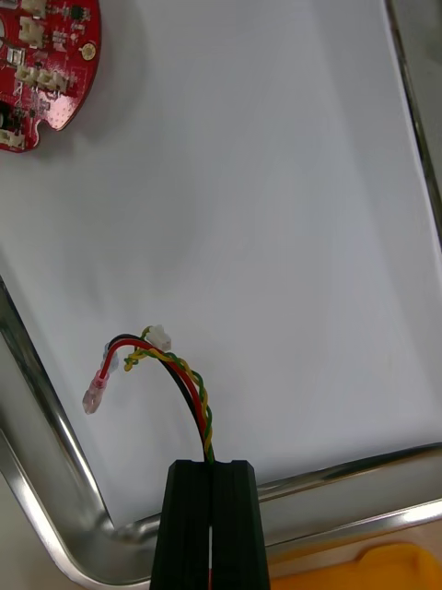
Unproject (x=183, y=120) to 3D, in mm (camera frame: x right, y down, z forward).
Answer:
(-13, -79, 165)

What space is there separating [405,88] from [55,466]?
0.25 m

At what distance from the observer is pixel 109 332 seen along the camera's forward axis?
0.618ft

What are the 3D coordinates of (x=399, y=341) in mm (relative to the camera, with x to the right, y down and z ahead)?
(94, 24, 182)

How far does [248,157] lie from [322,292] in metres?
0.07

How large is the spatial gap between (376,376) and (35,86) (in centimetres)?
20.8

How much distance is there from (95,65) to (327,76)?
0.325ft

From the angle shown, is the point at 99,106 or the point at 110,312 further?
the point at 110,312

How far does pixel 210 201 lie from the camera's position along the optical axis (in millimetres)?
172

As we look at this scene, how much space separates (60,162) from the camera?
0.17 metres

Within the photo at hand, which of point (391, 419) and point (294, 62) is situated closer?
point (294, 62)

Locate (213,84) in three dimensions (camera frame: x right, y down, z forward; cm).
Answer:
(0.0, -9.4, 16.1)

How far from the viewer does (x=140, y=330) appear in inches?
7.38

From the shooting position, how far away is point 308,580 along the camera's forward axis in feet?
0.71

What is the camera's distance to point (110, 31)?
0.16 m

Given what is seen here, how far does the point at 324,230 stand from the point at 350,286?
0.03 m

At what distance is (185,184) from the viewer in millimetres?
171

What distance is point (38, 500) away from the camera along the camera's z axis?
18.0cm

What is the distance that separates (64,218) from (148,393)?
9.9cm

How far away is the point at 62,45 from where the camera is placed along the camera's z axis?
147 mm

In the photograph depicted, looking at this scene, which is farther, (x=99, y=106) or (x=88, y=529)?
(x=88, y=529)
